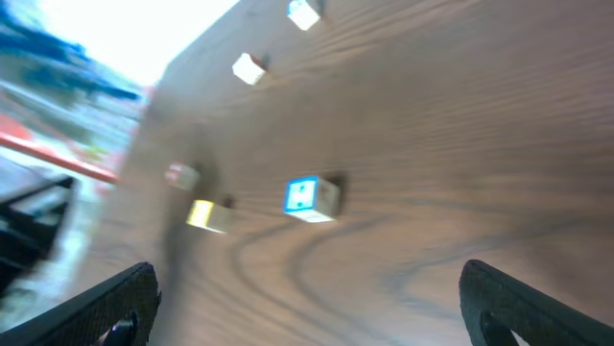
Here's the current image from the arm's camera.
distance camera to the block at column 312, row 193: 10 inches
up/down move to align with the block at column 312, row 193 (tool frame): down: 2 inches
